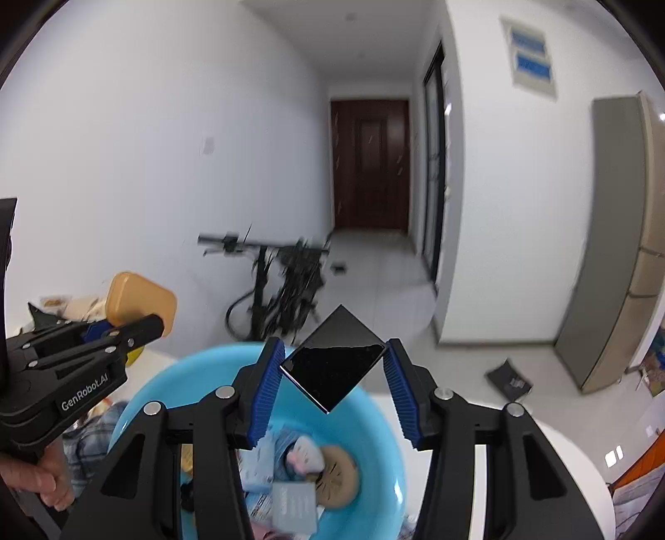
camera to point [181, 300] distance pls
I need it in cm. Number only.
=> 100.6
What's farther from the viewpoint: point [171, 103] or point [117, 207]?
=> point [171, 103]
Point [283, 70] and point [341, 195]: which one is nearer to the camera?
=> point [283, 70]
Is distance camera to point [285, 95] smaller than 100 cm?
=> No.
How far is point [494, 179] from me, looking through this camera (cm)? Number only.
=> 104.7
